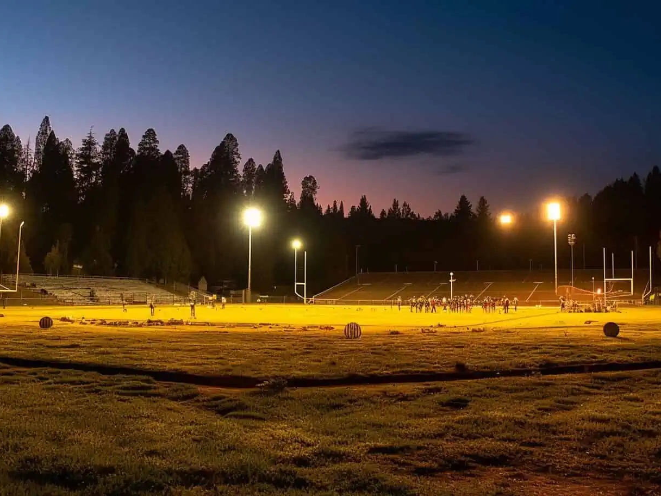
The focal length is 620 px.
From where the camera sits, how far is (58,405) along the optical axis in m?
10.9

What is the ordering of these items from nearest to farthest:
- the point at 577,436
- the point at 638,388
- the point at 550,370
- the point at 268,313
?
the point at 577,436 < the point at 638,388 < the point at 550,370 < the point at 268,313

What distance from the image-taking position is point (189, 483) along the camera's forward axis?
264 inches

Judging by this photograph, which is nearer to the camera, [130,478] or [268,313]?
[130,478]

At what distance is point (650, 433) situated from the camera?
919 cm

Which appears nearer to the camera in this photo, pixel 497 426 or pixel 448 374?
pixel 497 426

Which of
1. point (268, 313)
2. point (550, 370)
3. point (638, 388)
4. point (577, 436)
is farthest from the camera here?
point (268, 313)

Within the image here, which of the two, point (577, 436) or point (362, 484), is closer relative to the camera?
point (362, 484)

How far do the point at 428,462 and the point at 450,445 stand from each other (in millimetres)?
874

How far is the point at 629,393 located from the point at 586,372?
261 cm

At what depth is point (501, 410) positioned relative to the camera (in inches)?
417

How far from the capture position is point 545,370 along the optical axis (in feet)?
49.7

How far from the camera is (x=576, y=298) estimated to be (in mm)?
68637

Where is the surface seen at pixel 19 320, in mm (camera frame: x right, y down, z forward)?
(-16587, 3872, 33122)

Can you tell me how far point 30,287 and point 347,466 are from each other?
65.7 m

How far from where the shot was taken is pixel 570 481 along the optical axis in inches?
281

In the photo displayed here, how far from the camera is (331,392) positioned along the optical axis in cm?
1208

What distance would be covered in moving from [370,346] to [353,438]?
34.8ft

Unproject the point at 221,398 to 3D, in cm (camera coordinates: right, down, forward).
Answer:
(-204, 282, 1167)

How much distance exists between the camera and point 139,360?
16.2m

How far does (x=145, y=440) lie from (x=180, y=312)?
39.1m

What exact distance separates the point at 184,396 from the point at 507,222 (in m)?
28.6

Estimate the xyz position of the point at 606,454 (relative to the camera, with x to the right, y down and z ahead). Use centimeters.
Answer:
(360, 269, 817)
